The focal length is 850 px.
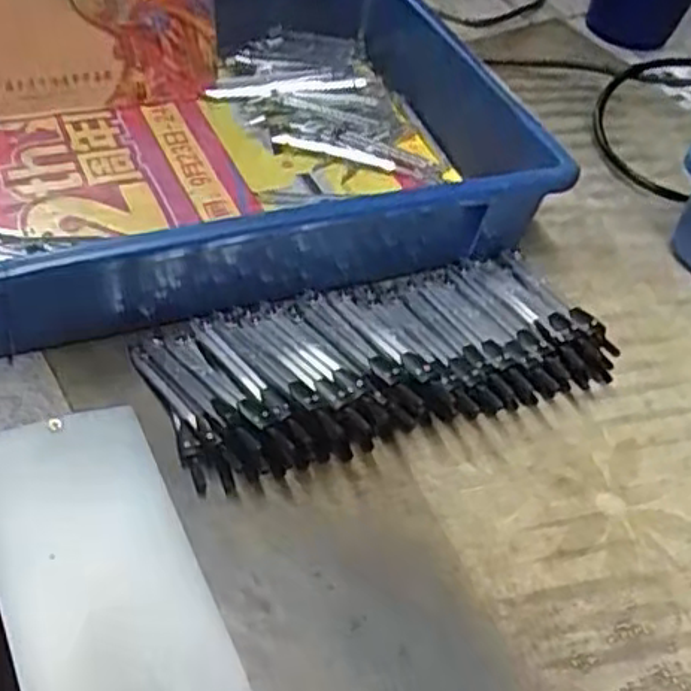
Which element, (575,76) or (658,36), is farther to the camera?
(658,36)

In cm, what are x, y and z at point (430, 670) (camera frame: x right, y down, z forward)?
(4.0, 15.2, 39.1)

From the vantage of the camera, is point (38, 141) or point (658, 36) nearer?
point (38, 141)

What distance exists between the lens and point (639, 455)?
505mm

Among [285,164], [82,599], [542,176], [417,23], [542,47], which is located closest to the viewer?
[82,599]

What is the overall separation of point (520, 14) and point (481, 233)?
0.321 meters

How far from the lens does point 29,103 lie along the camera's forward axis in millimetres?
593

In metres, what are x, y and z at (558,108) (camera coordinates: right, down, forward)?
(0.163, -0.182, 0.712)

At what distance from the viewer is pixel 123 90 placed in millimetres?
620

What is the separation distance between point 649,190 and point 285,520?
41.6cm

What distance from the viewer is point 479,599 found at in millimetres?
425

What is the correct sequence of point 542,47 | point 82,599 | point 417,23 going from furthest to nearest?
point 542,47 → point 417,23 → point 82,599

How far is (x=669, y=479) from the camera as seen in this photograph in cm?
49.7

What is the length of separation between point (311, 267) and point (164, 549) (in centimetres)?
21.4

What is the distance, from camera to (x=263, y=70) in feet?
2.145

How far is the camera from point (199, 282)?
0.512 meters

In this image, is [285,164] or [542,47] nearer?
[285,164]

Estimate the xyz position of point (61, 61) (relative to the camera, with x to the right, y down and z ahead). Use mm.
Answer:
(-191, -190, 580)

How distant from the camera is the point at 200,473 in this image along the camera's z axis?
440 mm

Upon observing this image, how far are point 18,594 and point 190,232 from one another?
0.664 ft

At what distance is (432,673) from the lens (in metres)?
0.390

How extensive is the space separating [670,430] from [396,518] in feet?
0.606

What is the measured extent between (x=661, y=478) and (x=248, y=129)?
0.365 meters
